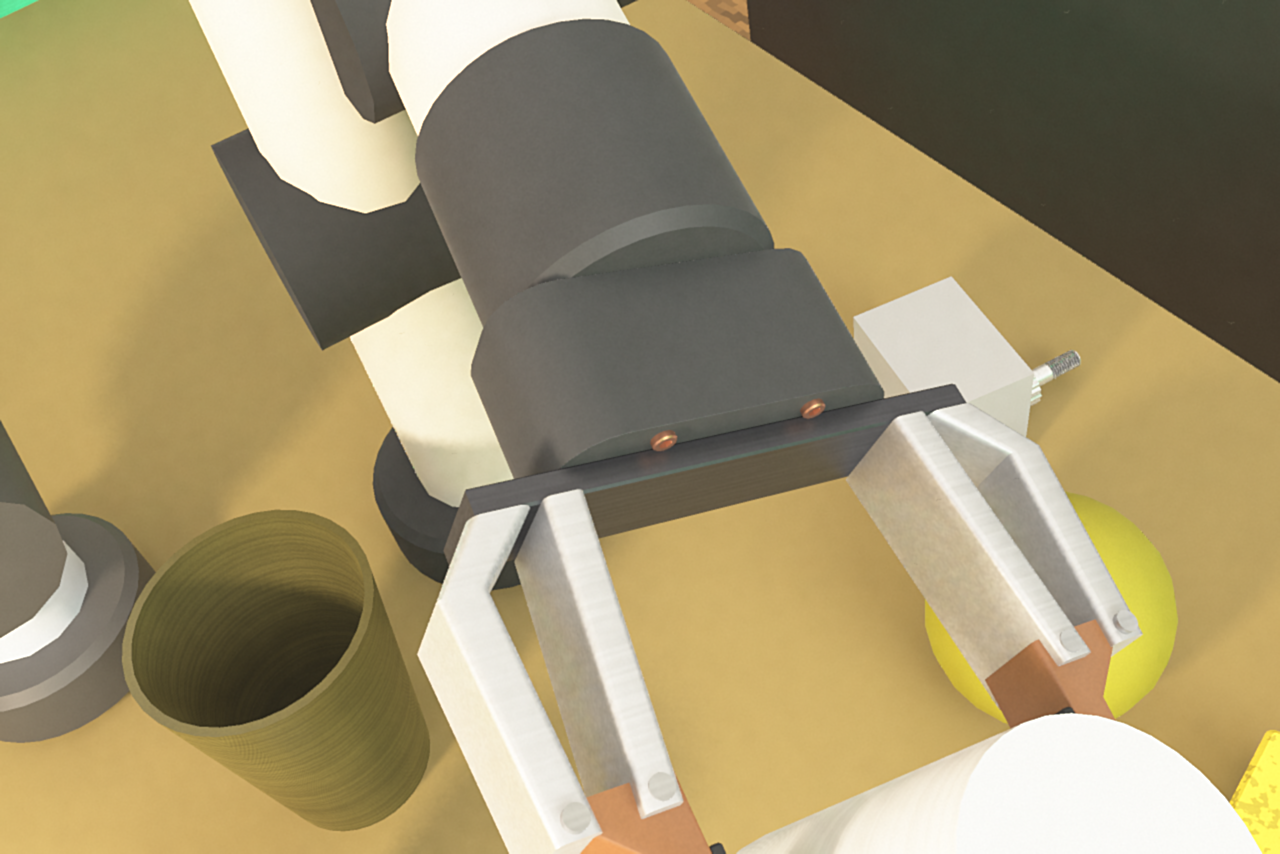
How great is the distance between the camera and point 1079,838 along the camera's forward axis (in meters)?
0.180

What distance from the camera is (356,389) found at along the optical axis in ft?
2.012

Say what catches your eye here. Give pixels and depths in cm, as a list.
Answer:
- cup [266, 652]: 47.1 cm

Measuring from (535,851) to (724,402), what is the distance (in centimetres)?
8.8

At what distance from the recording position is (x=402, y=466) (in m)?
0.533

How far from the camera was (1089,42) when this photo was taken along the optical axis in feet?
3.118

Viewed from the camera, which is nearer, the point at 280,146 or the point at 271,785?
the point at 280,146

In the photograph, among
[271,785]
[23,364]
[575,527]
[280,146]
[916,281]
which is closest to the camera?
[575,527]

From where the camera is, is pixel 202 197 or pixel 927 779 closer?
pixel 927 779

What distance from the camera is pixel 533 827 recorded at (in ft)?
0.649

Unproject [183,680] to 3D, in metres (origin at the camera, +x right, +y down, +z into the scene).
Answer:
(-0.155, 0.086, 0.433)

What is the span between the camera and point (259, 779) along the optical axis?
421 millimetres

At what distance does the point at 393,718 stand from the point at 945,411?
9.82 inches

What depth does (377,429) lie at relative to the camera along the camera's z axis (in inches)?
23.43

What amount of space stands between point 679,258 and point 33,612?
0.336 metres

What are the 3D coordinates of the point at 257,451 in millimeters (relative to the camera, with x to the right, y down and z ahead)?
(-179, 11, 598)

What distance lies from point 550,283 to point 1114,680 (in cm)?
25.7

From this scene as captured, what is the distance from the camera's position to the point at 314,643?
48.1cm
